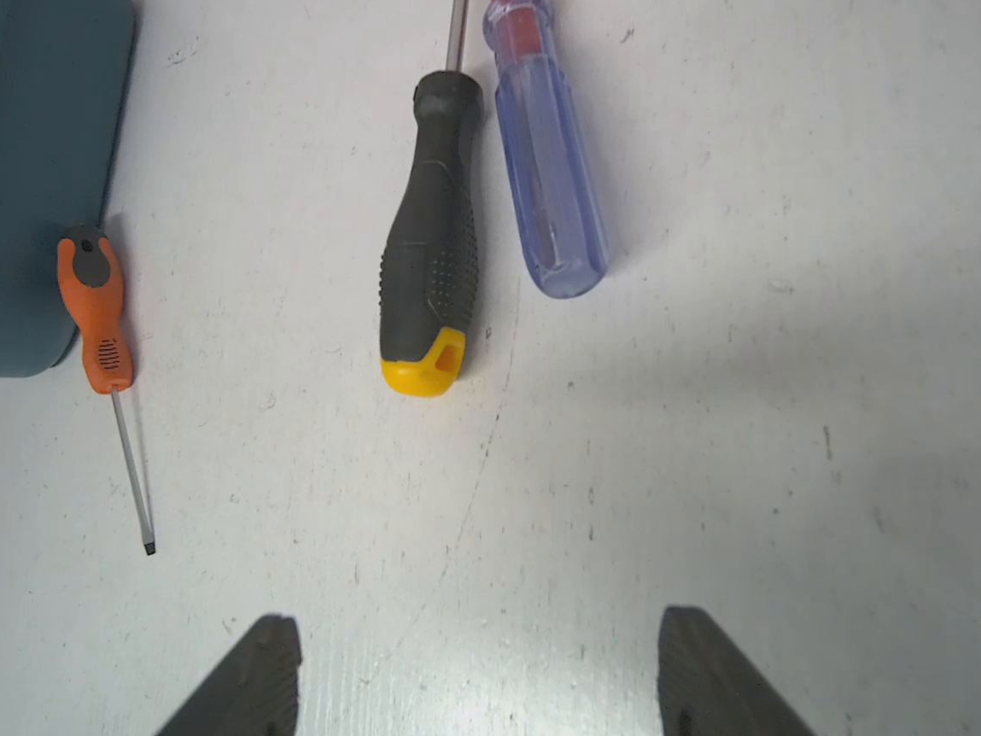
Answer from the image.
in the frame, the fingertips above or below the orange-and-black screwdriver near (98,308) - below
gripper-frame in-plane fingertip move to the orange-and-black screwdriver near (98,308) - left by 16.3 centimetres, down by 3.4 centimetres
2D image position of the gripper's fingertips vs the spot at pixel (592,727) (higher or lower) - higher
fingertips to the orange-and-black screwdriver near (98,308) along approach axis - 17.3 centimetres
